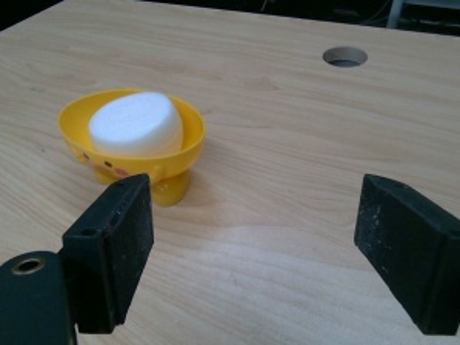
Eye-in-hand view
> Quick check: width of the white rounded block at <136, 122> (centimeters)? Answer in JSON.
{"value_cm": 6.5}
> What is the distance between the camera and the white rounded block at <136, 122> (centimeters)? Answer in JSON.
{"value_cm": 23.0}
